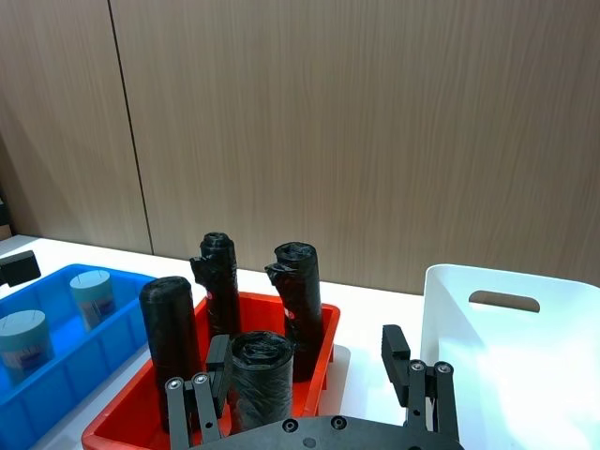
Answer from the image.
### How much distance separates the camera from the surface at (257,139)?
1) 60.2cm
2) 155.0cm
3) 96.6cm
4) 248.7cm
1

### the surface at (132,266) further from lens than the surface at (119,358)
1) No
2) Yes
2

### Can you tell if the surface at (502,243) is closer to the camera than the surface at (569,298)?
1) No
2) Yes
1

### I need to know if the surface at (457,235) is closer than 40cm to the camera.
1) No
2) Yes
1

